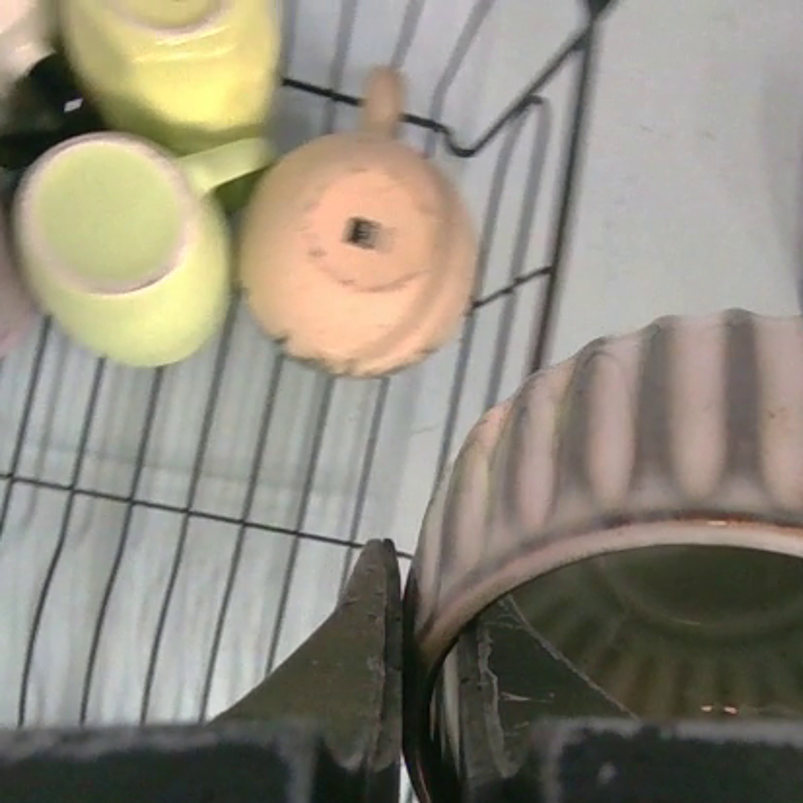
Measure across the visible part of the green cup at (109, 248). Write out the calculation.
Actual span ≈ 7.7 cm
Opposite edges: (18, 245), (230, 253)
Span in pixels = √((230 − 18)² + (253 − 245)²) = 212 px
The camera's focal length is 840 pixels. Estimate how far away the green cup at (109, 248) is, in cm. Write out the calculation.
Depth = focal length × actual span / span in pixels = 840 × 7.7 / 212 = 30.5 cm
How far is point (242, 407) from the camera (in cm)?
41.9
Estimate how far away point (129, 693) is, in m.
0.41
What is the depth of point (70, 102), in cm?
31.9
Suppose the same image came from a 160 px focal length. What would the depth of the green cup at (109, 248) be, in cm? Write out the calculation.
Depth = focal length × actual span / span in pixels = 160 × 7.7 / 212 = 5.8 cm
